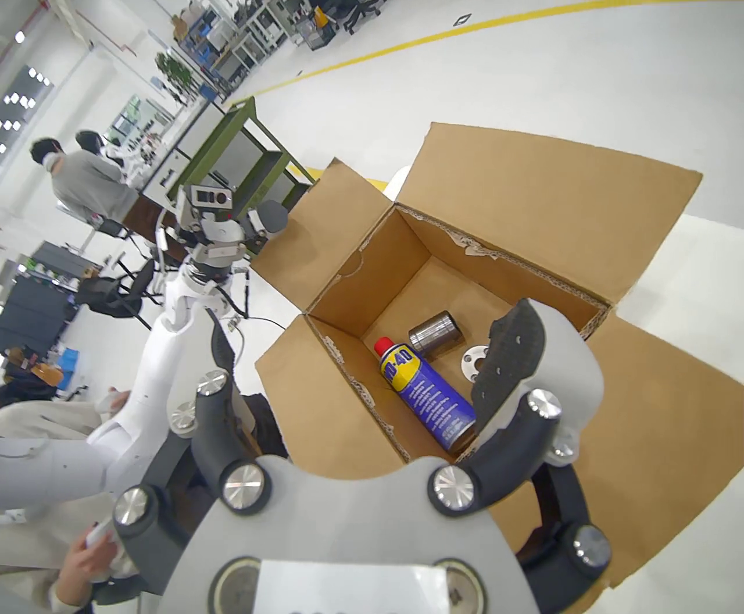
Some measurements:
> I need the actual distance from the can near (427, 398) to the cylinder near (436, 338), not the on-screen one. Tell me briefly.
0.093 meters
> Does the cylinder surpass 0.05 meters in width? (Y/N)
Y
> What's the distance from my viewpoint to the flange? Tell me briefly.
0.403 meters.
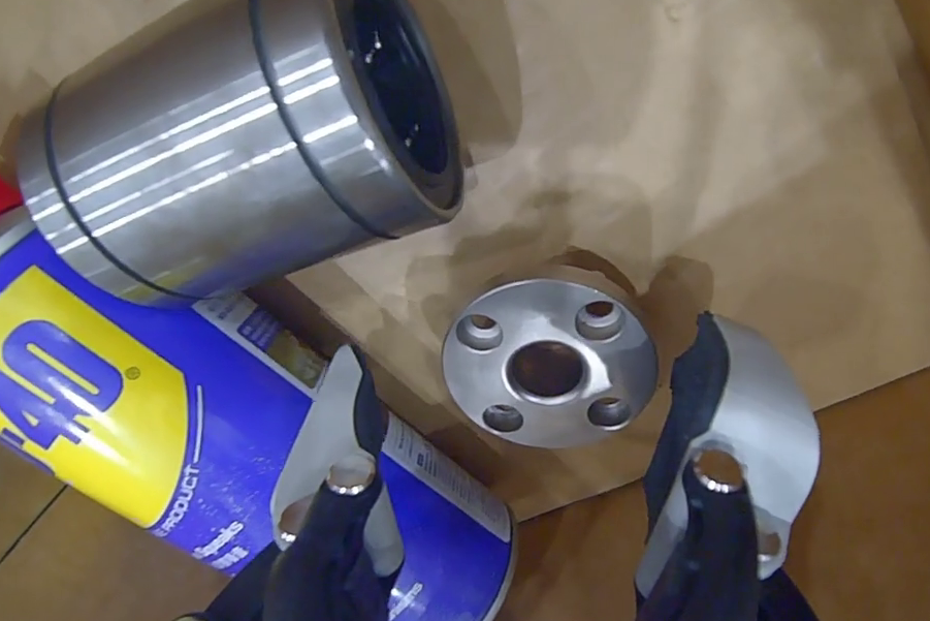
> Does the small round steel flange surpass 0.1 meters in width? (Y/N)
N
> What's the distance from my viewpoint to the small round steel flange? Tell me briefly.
0.137 meters.
